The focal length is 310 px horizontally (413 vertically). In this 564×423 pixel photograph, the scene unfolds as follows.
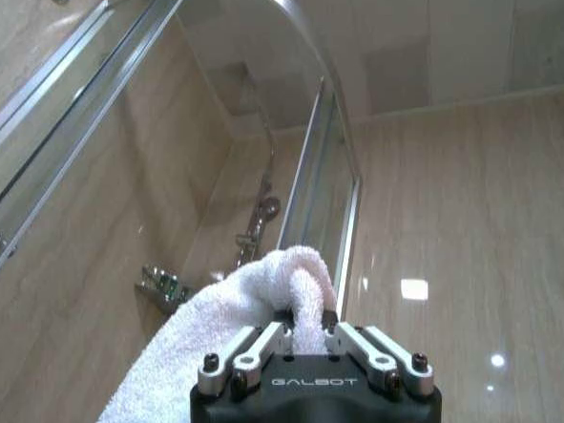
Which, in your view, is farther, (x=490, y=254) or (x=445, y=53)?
(x=445, y=53)

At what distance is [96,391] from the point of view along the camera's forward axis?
1171mm

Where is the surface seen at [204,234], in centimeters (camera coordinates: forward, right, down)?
(160.8, -39.6, 8.8)

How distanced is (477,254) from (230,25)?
1.281 meters

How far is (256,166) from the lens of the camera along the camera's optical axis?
1717 mm

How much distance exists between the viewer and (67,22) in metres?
1.119

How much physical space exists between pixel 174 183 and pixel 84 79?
0.507m

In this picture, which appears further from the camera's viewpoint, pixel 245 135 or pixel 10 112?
pixel 245 135

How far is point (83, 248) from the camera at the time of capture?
1.137 m

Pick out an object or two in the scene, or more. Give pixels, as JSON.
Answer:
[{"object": "towel", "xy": [218, 342]}]

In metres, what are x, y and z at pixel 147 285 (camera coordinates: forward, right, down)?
(1.332, -0.574, 0.239)

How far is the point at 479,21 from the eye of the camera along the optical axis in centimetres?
118.4

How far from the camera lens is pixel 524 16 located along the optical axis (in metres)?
1.136

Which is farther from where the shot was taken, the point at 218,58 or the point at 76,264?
the point at 218,58

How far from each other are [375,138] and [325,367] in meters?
1.461

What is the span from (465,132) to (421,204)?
1.115 feet

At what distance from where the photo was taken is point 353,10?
1.292 metres

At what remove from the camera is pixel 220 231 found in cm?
157.6
